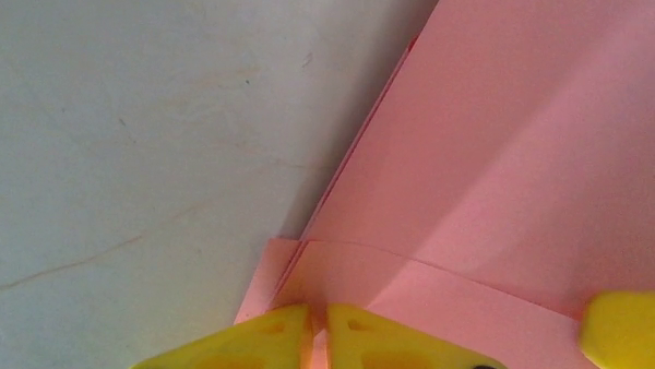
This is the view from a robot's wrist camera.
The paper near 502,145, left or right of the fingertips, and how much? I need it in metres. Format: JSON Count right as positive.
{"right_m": 0.040}
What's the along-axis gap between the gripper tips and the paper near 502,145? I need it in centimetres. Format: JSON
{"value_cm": 1.5}
